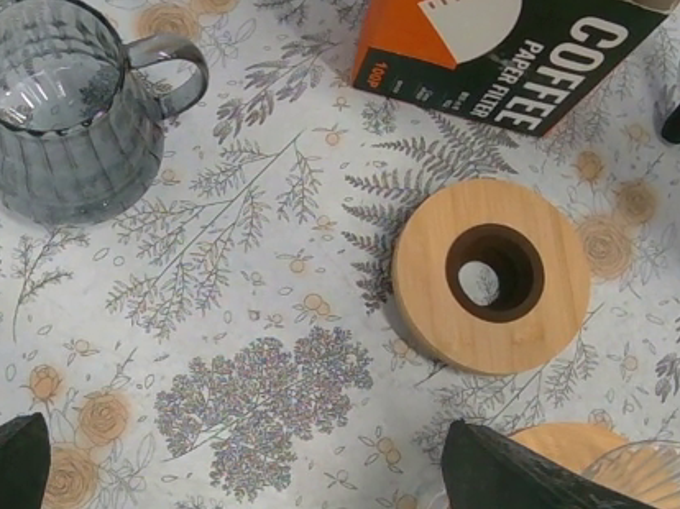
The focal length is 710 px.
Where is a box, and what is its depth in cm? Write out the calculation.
Pixel: (491, 41)
Endpoints: (360, 43), (639, 43)
Apparent size = 639 - 360 = 279 px
Real size ~ 14.8 cm
Depth = focal length * real size / apparent size = 710 * 14.8 / 279 = 37.7 cm
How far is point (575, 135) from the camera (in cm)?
47.1
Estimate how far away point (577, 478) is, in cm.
10.8
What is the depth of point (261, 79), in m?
0.454
